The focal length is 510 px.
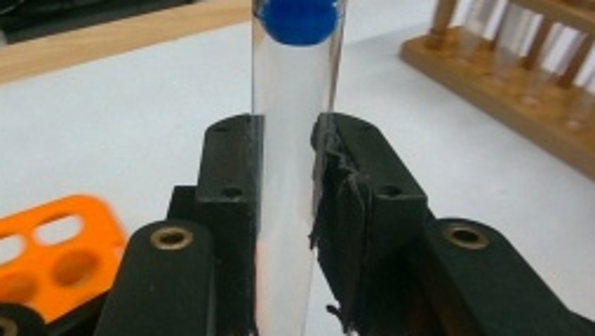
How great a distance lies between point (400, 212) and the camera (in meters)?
0.077

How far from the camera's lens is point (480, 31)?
0.379m

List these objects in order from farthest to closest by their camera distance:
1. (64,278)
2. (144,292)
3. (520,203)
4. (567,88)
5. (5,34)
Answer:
(5,34)
(567,88)
(520,203)
(64,278)
(144,292)

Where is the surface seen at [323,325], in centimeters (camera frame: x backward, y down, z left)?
(-23.0, 6.9, -1.0)

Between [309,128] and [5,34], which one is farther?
[5,34]

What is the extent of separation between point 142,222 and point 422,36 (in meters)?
0.276

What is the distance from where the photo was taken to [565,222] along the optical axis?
0.298 meters

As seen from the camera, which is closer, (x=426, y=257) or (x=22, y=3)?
(x=426, y=257)

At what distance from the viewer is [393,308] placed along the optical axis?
85 millimetres

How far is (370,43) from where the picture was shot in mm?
436

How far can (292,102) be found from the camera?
71 mm

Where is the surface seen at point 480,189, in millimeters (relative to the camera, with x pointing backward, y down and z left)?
(-310, 12, -105)

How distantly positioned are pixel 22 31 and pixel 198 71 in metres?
1.550

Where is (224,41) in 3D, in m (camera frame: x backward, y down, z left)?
(-0.416, -0.105, 0.061)

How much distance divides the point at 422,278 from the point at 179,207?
0.131 feet

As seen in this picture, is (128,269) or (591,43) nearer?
(128,269)

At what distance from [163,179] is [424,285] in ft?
0.767

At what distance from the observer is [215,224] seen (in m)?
0.078

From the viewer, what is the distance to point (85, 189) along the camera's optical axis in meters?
0.274

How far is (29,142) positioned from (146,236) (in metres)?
0.270

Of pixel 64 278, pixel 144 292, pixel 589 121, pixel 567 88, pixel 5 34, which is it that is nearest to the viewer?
pixel 144 292

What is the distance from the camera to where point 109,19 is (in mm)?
1718

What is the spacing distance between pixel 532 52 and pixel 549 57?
0.067 m
